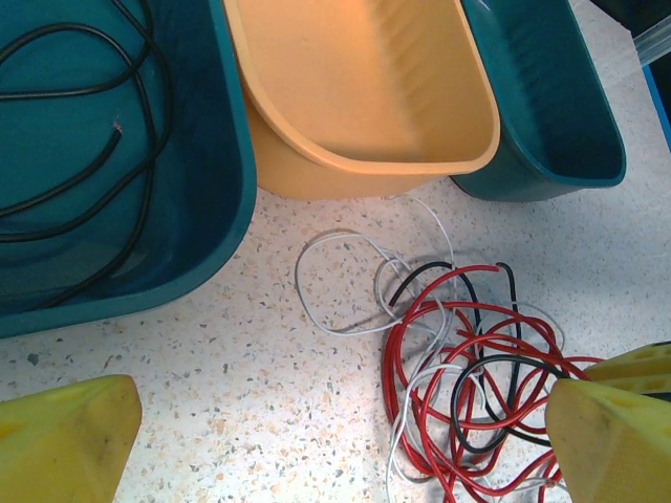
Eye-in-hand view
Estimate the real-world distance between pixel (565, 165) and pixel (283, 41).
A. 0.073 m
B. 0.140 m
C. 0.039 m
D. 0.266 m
D
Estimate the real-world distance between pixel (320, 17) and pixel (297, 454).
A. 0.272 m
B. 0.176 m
A
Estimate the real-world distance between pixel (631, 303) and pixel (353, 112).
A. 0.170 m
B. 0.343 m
B
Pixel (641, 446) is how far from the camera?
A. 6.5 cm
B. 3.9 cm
A
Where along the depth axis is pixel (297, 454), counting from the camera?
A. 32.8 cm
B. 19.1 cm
B
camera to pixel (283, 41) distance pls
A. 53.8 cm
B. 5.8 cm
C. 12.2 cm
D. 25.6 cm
D
